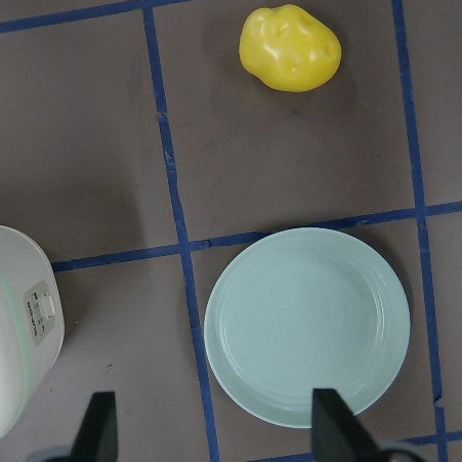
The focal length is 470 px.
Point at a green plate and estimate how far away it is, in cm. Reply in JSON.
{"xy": [308, 311], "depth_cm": 48.2}
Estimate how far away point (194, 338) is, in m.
0.492
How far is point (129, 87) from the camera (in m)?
0.466
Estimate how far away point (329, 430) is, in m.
0.139
